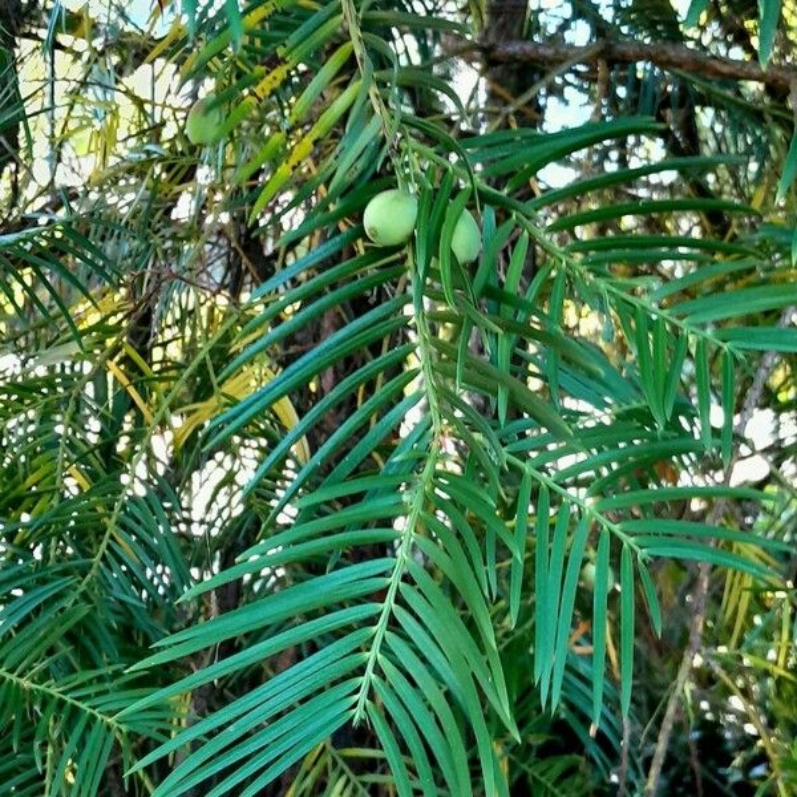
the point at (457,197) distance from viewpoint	52.4 centimeters
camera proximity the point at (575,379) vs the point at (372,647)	the point at (372,647)
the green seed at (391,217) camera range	52.0 centimeters
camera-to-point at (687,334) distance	54.1 centimeters
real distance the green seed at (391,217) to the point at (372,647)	13.1 centimeters
